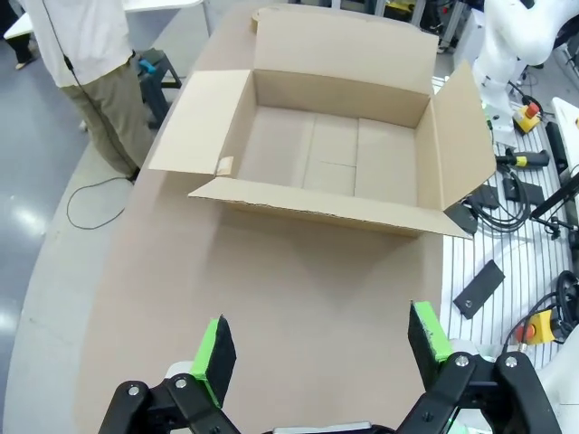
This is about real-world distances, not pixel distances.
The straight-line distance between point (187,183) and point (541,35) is 82 cm.
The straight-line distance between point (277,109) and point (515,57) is 63 cm.
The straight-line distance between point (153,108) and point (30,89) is 168 cm.
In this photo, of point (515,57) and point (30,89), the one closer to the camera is point (515,57).
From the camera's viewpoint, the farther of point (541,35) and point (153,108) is point (153,108).
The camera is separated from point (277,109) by 66 cm.
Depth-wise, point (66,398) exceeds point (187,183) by 54 cm.
